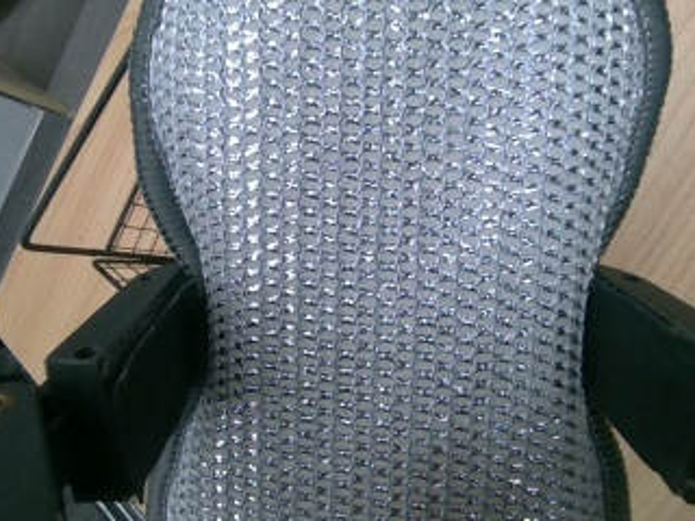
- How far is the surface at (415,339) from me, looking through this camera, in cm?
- Looks like 8.2 cm.
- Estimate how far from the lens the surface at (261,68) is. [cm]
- It's roughly 7.6 cm from the lens.
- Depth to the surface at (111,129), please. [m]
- Somewhere near 0.365 m.
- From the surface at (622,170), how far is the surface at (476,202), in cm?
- approx 2.5 cm
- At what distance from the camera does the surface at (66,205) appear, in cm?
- About 38.2 cm from the camera.
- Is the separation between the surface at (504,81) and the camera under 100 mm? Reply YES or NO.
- YES
